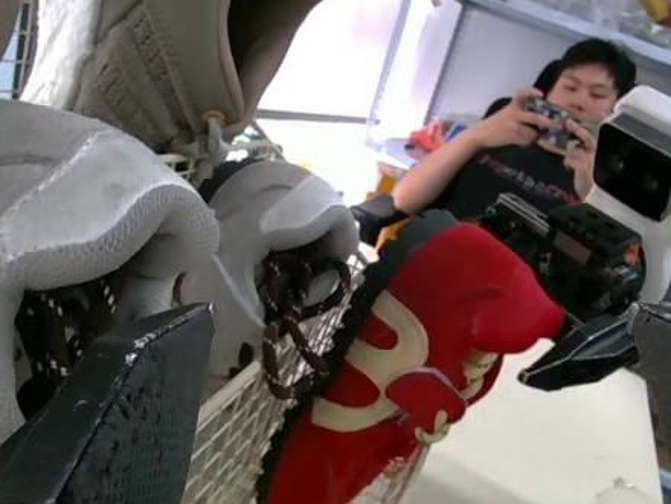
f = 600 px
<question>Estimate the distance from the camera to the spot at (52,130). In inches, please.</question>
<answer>4.7</answer>
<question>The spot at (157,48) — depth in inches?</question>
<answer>8.7</answer>
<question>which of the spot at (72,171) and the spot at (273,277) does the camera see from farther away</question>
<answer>spot at (273,277)</answer>
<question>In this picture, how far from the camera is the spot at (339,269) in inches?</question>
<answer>9.3</answer>
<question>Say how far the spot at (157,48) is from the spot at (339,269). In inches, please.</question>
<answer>4.1</answer>
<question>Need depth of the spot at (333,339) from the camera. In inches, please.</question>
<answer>9.5</answer>
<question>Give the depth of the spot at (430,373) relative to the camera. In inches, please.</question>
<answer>8.7</answer>
